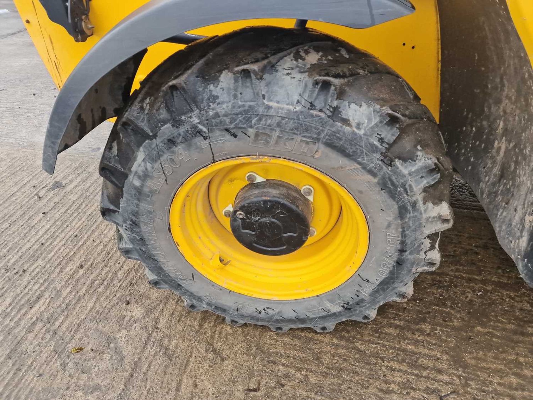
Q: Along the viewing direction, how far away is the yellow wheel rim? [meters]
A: ~1.31 metres
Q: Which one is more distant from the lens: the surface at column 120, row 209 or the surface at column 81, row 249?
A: the surface at column 81, row 249
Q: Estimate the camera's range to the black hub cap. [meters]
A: ~1.13 metres
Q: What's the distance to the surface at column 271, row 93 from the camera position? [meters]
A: ~0.95 metres
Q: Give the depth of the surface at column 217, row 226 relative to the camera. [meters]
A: ~1.31 metres
